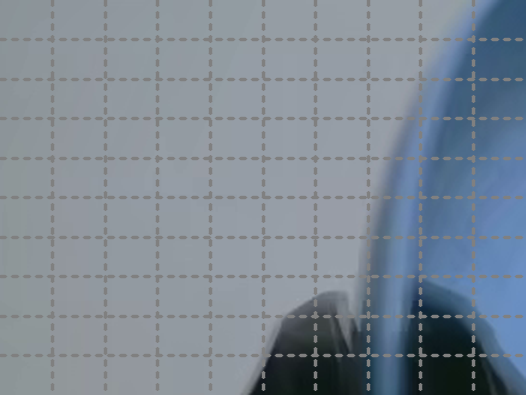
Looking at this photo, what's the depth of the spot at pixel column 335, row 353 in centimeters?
7.3 cm
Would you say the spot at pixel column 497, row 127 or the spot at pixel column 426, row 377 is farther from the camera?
The spot at pixel column 497, row 127
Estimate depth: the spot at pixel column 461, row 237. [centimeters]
12.2 cm
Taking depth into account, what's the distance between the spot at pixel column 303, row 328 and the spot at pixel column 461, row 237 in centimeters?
5.2 cm
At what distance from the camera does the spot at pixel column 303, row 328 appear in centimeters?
7.8 cm
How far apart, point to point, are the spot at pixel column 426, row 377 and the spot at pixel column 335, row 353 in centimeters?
0.9 cm
